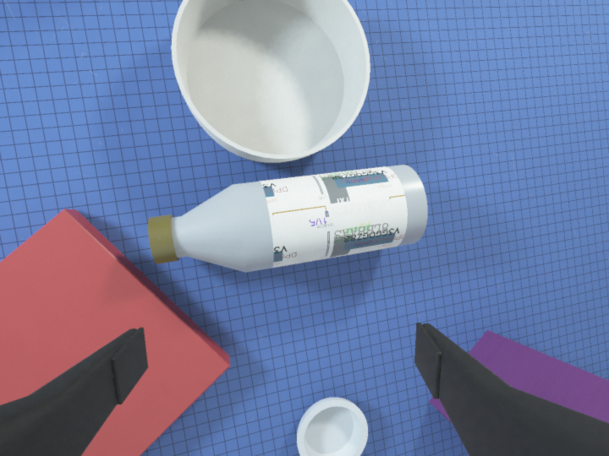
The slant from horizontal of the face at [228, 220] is 28°.
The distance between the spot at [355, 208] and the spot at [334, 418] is 175 mm.
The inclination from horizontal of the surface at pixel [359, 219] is 8°.
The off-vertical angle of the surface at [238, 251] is 54°.
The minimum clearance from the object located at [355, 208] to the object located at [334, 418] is 112 mm.
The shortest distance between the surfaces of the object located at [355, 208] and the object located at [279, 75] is 12 mm.
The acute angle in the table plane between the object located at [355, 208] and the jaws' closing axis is 7°.
